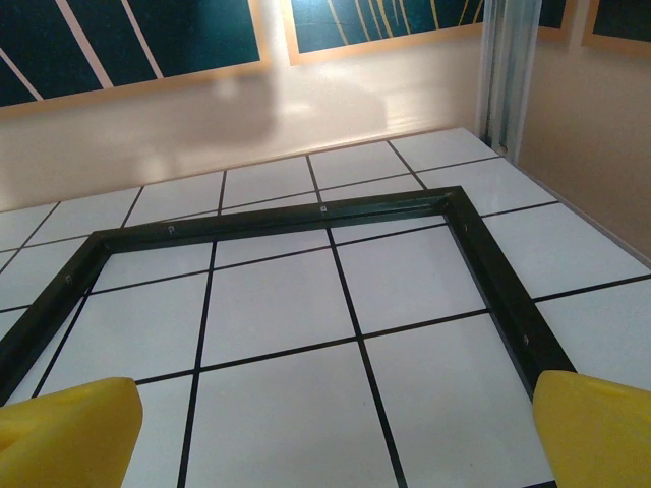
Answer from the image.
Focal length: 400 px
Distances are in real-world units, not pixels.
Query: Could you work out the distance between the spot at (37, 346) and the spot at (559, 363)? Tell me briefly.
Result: Somewhere around 320 millimeters.
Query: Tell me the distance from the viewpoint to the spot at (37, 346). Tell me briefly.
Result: 270 millimeters, roughly.
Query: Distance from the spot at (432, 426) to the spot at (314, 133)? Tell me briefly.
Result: It comes to 371 millimeters.
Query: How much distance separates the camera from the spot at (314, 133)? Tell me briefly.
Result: Roughly 482 millimeters.
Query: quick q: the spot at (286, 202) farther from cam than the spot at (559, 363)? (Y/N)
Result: Y.
